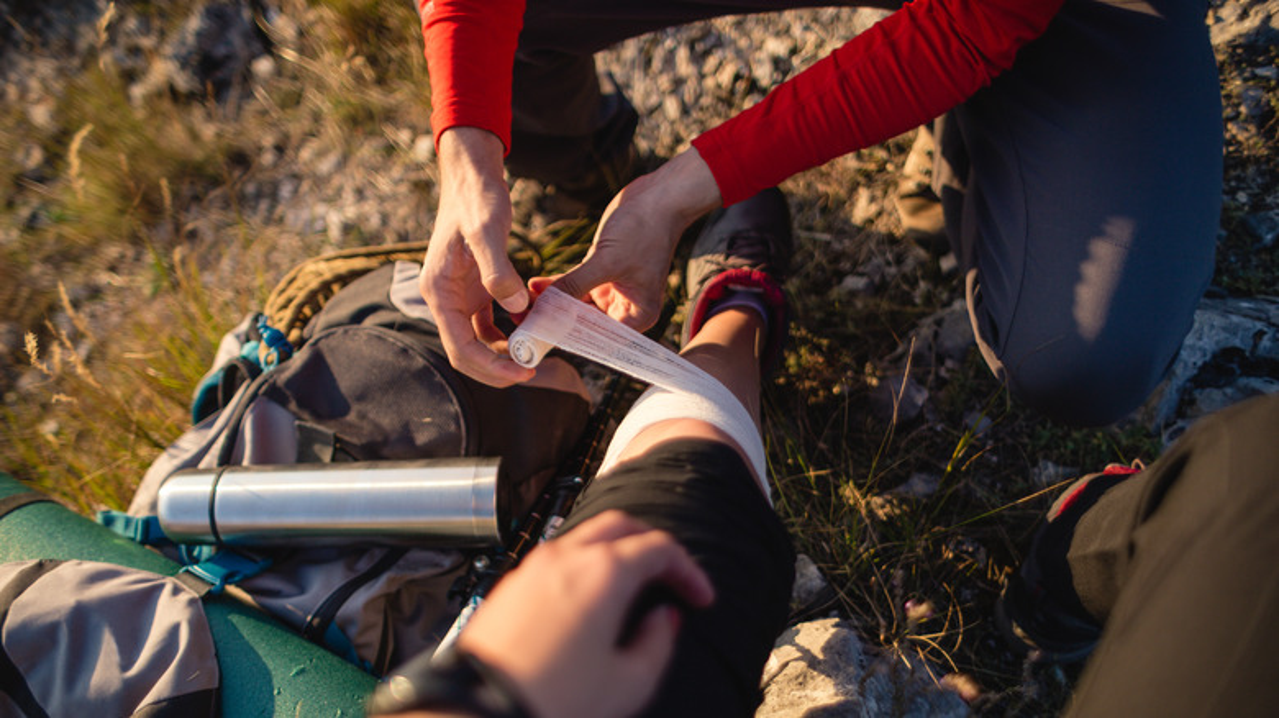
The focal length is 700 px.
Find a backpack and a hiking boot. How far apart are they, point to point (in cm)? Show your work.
Backpack: pixel (355, 418), depth ≈ 59.3 cm
Hiking boot: pixel (1050, 582), depth ≈ 50.6 cm
Offset in the image plane ≈ 54.9 cm
Depth offset = 59.3 - 50.6 = 8.7 cm
Distance = √(offset in the image plane² + depth offset²) = √(54.9² + 8.7²) = 55.6 cm
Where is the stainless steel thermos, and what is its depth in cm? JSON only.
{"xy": [336, 502], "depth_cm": 54.7}
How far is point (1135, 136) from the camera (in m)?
0.518
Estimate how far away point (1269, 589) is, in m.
0.291
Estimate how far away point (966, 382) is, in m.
0.665
